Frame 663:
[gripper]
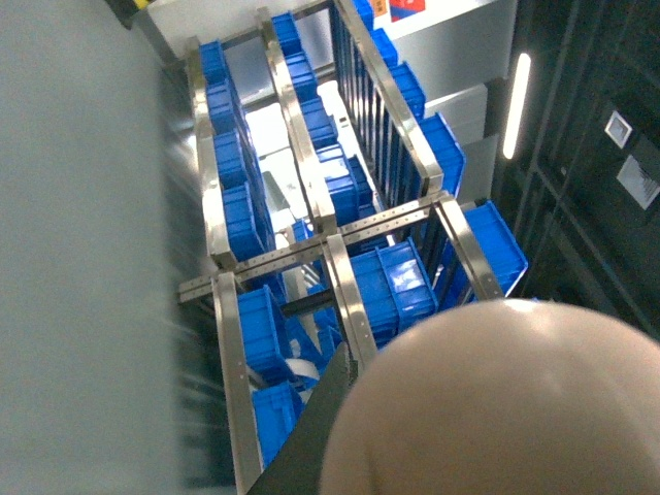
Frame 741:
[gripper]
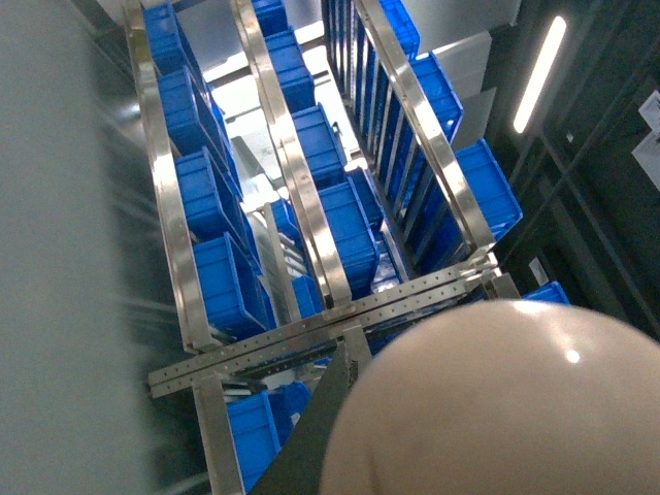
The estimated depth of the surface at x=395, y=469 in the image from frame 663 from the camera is 0.07 metres.
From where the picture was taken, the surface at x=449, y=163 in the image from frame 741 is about 1.58 metres away.
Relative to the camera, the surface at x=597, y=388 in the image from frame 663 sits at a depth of 0.06 metres.
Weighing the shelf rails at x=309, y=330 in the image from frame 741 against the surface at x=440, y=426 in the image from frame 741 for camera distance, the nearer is the surface at x=440, y=426 in the image from frame 741.
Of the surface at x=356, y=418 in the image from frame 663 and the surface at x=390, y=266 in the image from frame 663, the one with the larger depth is the surface at x=390, y=266 in the image from frame 663.
